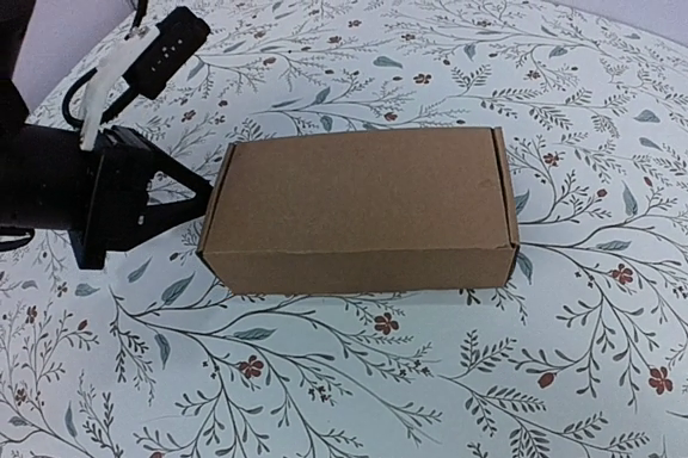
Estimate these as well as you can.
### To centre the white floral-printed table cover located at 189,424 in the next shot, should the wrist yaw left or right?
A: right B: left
B

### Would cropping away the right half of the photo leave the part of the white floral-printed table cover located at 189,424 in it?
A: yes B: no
A

